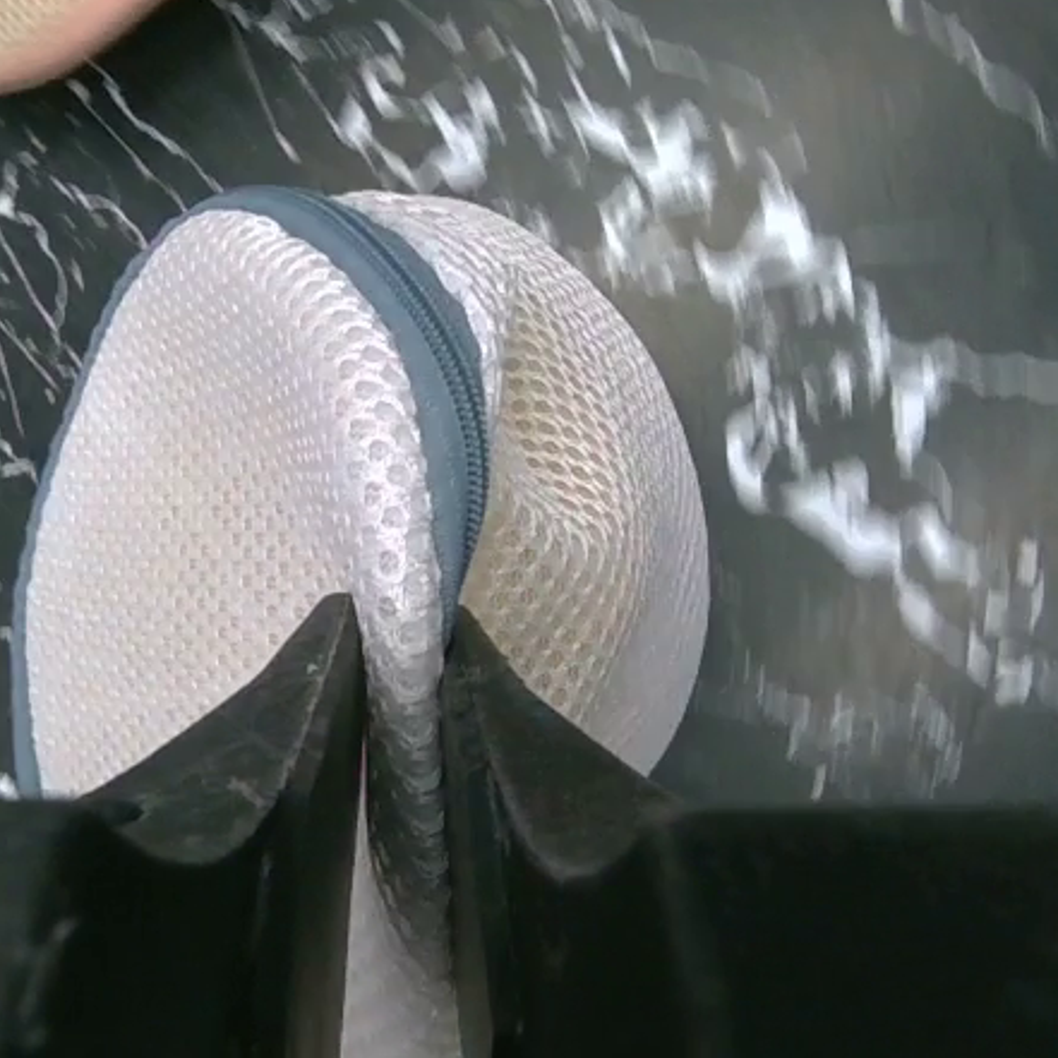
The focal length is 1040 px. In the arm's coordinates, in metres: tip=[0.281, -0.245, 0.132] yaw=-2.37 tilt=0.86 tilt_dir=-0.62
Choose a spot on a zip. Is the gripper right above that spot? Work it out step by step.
Zip: pixel (452, 416)
Spot straight below the gripper: (503, 548)
Offset right in the picture ≈ 0.011 m (as if seen from straight overhead; perspective puts the point's pixel left of the landing spot)
Offset up in the picture ≈ 0.028 m
Picture right, in the arm's axes = (cos(yaw), sin(yaw)) = (cos(-2.37), sin(-2.37)) = (-0.717, -0.697)
Picture up, in the arm's axes = (-sin(yaw), cos(yaw)) = (0.697, -0.717)
Move = offset right × picture right + offset up × picture up = 0.011 × (-0.717, -0.697) + 0.028 × (0.697, -0.717) = (0.012, -0.028) m
Goal = tip + move = (0.281, -0.245) + (0.012, -0.028) = (0.293, -0.273) m
Length of the move = √(0.012² + (-0.028)²) = 0.030 m
Lined up (within 0.02 m)? 0.030 ≥ 0.02, so no
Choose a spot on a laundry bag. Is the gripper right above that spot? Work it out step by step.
Laundry bag: pixel (253, 459)
Spot straight below the gripper: (503, 548)
Offset right in the picture ≈ -0.026 m
Offset up in the picture ≈ 0.023 m
Picture right, in the arm's axes = (cos(yaw), sin(yaw)) = (cos(-2.37), sin(-2.37)) = (-0.717, -0.697)
Picture up, in the arm's axes = (-sin(yaw), cos(yaw)) = (0.697, -0.717)
Move = offset right × picture right + offset up × picture up = -0.026 × (-0.717, -0.697) + 0.023 × (0.697, -0.717) = (0.035, 0.002) m
Goal = tip + move = (0.281, -0.245) + (0.035, 0.002) = (0.316, -0.243) m
Length of the move = √(0.035² + 0.002²) = 0.035 m
Lined up (within 0.02 m)? 0.035 ≥ 0.02, so no
